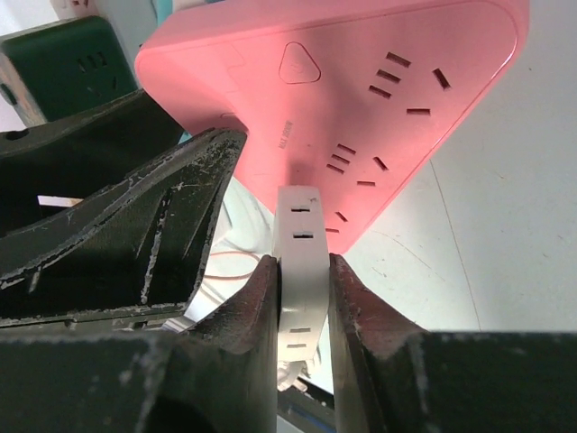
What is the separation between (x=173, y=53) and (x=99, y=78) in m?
0.12

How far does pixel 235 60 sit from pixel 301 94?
2.4 cm

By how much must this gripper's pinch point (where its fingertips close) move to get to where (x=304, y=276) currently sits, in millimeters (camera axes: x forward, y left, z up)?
(-21, 2, -2)

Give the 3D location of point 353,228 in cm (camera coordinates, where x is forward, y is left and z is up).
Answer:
(17.7, -3.0, -0.6)

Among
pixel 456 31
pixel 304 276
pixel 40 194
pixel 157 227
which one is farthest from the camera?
pixel 40 194

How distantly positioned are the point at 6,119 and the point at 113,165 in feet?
2.13

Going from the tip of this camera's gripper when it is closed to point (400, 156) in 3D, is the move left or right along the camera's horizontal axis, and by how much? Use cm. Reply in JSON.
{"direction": "right", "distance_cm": 3.3}

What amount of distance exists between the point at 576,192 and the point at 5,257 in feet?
0.62

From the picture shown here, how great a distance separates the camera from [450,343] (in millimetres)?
33

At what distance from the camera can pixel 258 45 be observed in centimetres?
12.1

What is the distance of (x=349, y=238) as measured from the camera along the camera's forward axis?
0.607 feet

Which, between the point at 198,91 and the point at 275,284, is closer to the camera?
the point at 275,284

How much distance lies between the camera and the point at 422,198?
17.4 centimetres

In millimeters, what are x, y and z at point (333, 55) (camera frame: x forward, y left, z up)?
(115, -13, 48)

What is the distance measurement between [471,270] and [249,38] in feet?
0.46

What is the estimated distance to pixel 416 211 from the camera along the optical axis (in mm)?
181

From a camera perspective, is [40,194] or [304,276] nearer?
[304,276]

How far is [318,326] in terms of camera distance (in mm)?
139

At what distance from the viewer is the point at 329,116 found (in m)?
0.13

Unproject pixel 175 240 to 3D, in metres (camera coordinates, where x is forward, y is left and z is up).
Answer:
(0.159, 0.045, -0.010)

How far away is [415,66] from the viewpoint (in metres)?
0.11

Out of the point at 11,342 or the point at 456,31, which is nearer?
the point at 11,342

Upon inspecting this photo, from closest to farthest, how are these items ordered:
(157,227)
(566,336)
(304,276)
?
(566,336)
(304,276)
(157,227)

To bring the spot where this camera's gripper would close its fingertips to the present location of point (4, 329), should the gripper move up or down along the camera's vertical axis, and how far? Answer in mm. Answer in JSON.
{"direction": "down", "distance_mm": 19}

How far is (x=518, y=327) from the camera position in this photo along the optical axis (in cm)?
17.9

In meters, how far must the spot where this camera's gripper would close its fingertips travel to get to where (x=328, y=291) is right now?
0.02
